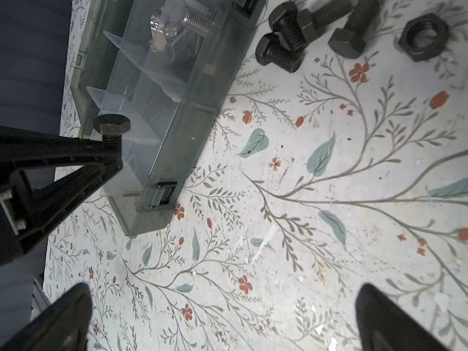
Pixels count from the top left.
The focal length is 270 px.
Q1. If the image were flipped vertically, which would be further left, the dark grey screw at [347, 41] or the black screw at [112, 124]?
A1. the black screw

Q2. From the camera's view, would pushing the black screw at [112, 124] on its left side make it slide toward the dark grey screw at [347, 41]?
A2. yes

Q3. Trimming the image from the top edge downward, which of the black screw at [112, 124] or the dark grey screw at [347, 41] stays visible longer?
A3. the black screw

